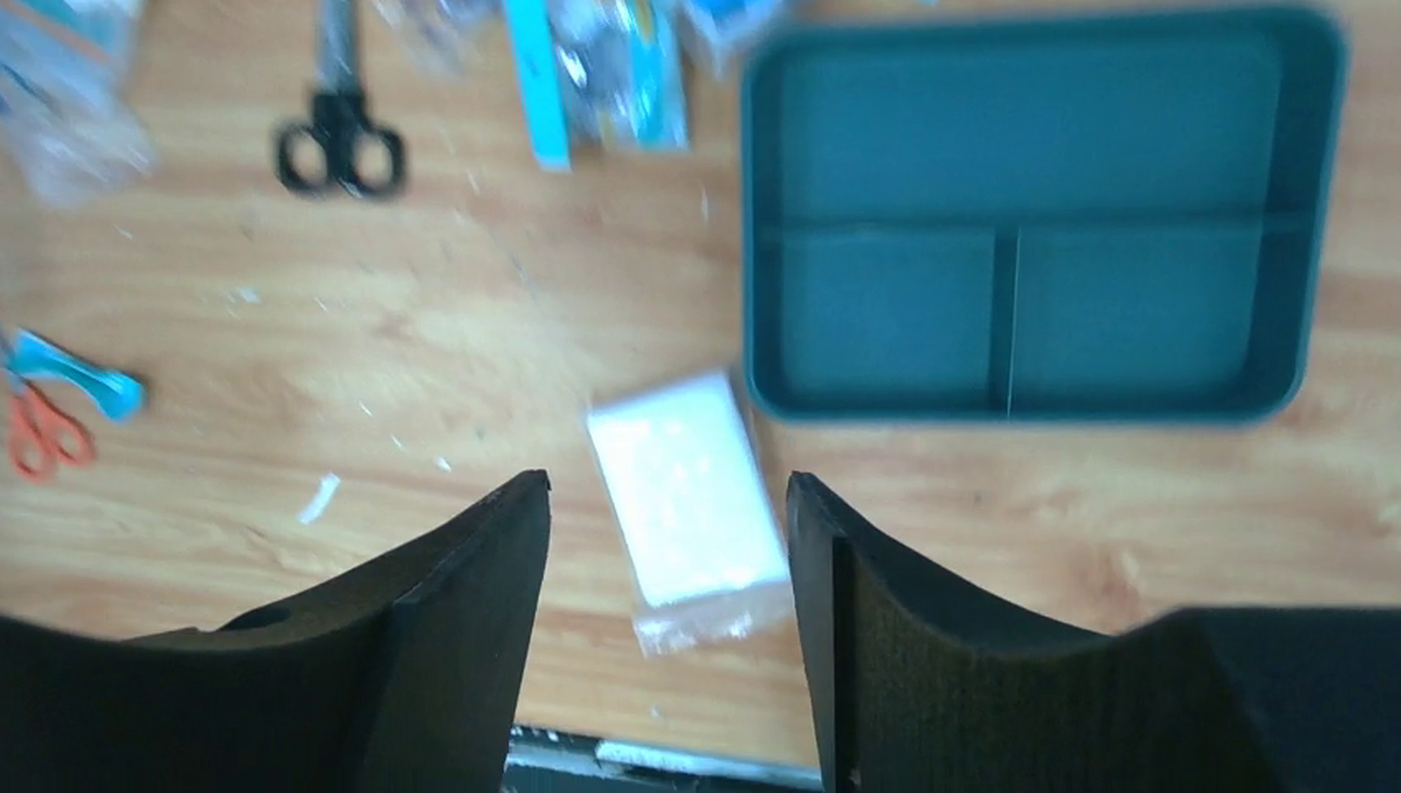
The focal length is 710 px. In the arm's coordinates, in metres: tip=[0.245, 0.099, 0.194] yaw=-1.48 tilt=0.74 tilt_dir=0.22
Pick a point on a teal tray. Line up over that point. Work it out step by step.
Teal tray: at (1038, 182)
Where the gripper would land: (724, 386)
Offset right in the picture: about 0.129 m
Offset up in the picture: about 0.086 m
Picture right, in the arm's axes = (cos(yaw), sin(yaw)) = (cos(-1.48), sin(-1.48)) = (0.091, -0.996)
Picture up, in the arm's axes = (-sin(yaw), cos(yaw)) = (0.996, 0.091)
Move = offset right * picture right + offset up * picture up = 0.129 * (0.091, -0.996) + 0.086 * (0.996, 0.091) = (0.097, -0.121) m
Target = tip + move = (0.245, 0.099) + (0.097, -0.121) = (0.342, -0.022) m
Distance to move = sqrt(0.097^2 + (-0.121)^2) = 0.155 m
Lined up before moving (within 0.02 m)? 0.155 >= 0.02, so no
